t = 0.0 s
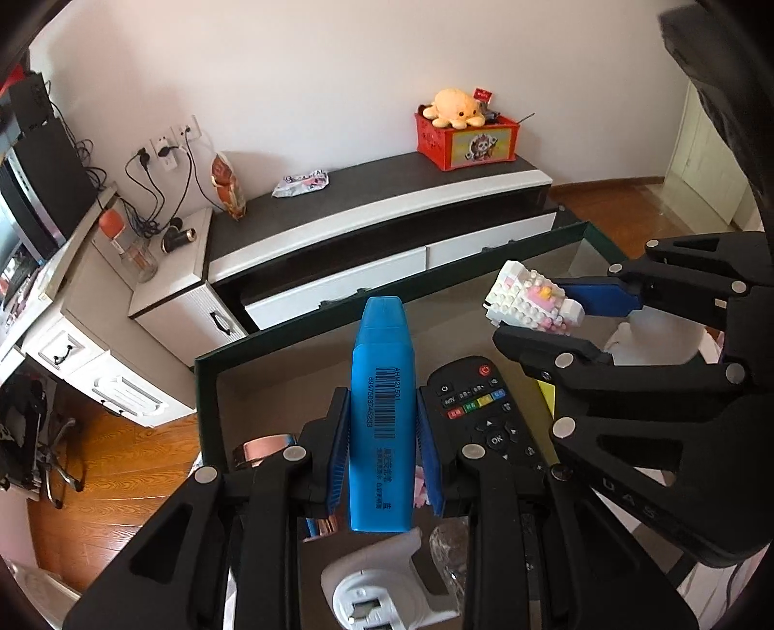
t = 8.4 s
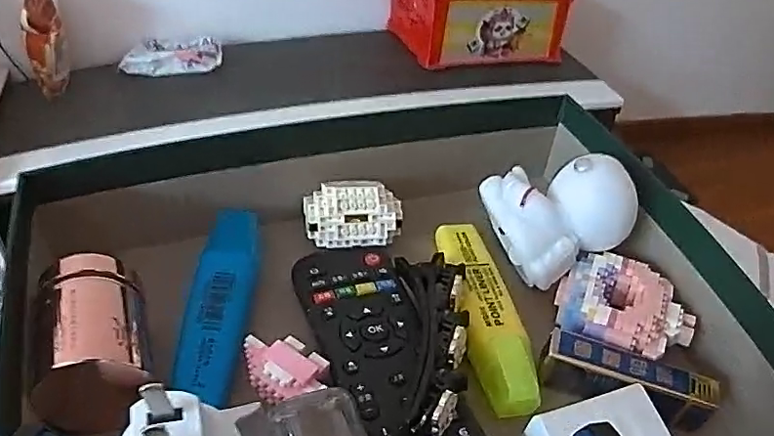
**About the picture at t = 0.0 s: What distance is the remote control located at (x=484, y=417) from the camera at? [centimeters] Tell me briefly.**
It's roughly 15 centimetres from the lens.

